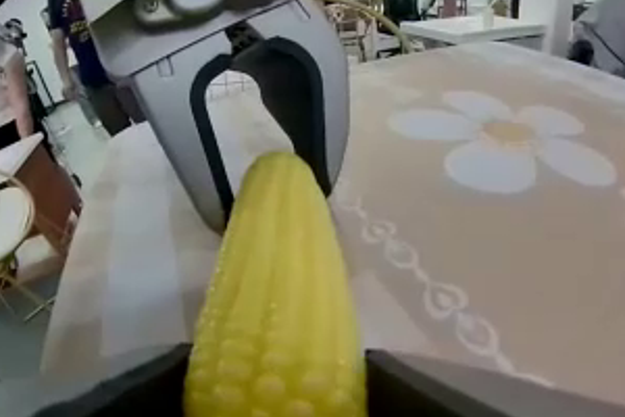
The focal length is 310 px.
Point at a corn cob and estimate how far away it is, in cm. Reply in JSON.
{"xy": [276, 382], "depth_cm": 6.9}
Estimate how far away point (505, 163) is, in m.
0.19
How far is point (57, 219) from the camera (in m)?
1.16
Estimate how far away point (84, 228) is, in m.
0.20
